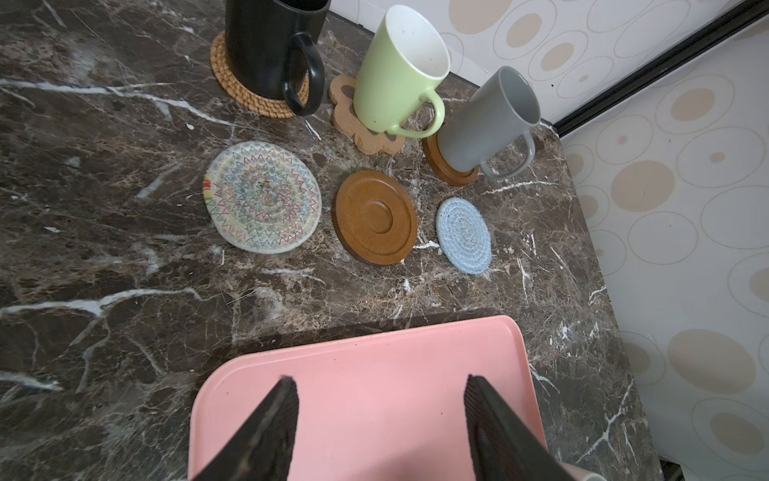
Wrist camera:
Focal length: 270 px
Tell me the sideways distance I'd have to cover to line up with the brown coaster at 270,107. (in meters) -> 0.115 m left.
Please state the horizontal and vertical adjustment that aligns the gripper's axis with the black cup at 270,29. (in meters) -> It's 0.089 m left and 0.135 m up in the gripper's frame.
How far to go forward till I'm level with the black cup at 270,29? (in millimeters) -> Roughly 214 mm.
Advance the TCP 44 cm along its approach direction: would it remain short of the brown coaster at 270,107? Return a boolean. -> False
